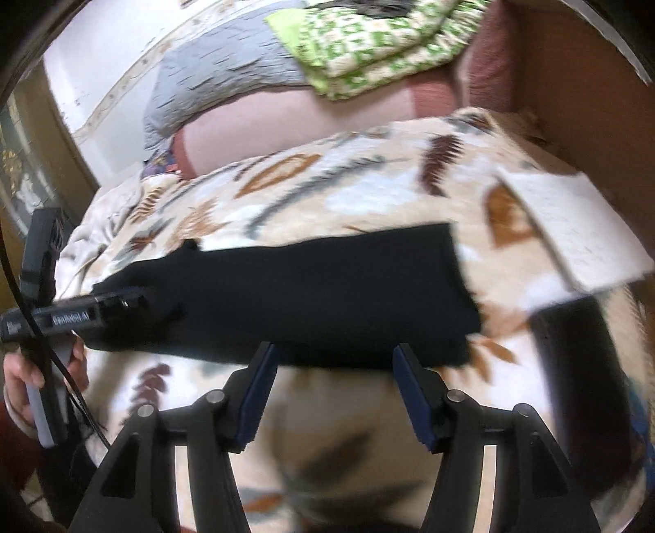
What is the depth value of the grey cloth seen at (x=229, y=77), in centimetres?

42.0

distance camera the spot at (x=411, y=284)
Report lengths in centimetres.

17.0

what is distance of the spot at (x=138, y=214) to the camera
Report lengths in centimetres.

52.8

How far is the grey cloth seen at (x=229, y=77) to the spot at (x=411, y=284), in centimetres?

63.7

Tell me how much more distant the spot at (x=380, y=162) is than the spot at (x=339, y=263). Report lengths in centimetres.

13.0

Which is farther away in this picture, the spot at (x=196, y=322) or the spot at (x=287, y=230)?

spot at (x=287, y=230)

